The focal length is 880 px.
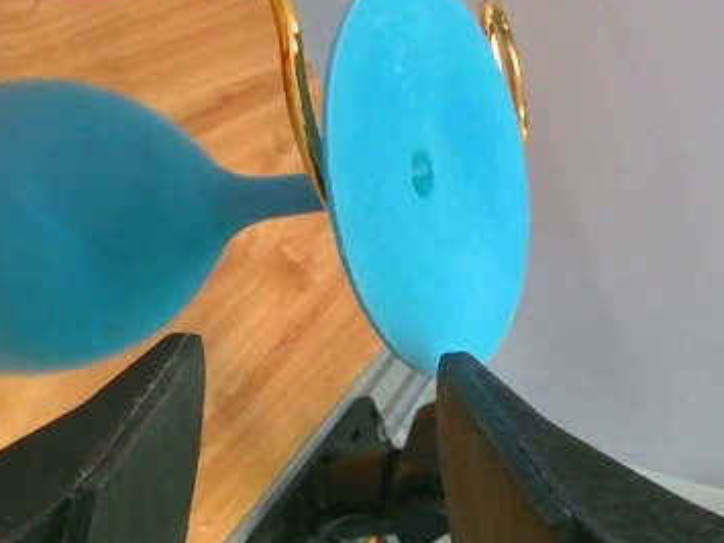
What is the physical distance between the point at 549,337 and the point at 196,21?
18.47 inches

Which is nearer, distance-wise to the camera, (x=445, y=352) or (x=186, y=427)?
(x=186, y=427)

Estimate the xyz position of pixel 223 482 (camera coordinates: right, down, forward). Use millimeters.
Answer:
(-93, 140, 586)

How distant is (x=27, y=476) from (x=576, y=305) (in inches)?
32.48

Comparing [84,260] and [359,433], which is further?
[359,433]

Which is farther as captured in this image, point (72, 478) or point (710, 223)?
point (710, 223)

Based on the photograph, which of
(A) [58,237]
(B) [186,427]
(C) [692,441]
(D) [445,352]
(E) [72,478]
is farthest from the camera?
(C) [692,441]

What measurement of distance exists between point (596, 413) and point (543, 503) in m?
0.870

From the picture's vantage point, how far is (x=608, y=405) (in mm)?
905

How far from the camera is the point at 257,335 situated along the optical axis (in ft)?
2.135

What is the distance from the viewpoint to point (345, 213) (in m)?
0.134

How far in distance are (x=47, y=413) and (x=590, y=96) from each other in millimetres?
537

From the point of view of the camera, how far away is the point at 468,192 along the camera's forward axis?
0.168 metres

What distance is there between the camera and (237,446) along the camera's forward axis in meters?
0.606

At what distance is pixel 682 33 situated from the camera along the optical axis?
0.736 metres

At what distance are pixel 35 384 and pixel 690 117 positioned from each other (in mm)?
572

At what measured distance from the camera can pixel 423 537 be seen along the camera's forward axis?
600mm

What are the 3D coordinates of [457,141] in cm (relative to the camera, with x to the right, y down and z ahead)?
(1.8, -2.5, 16.8)

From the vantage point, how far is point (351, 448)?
2.319 ft

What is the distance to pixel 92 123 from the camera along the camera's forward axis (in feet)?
0.622

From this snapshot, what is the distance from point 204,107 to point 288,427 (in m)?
0.249

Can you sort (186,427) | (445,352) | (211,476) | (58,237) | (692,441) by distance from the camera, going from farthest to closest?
(692,441) > (211,476) > (58,237) > (445,352) > (186,427)

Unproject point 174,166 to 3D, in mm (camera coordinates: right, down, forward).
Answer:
(-41, -23, 188)
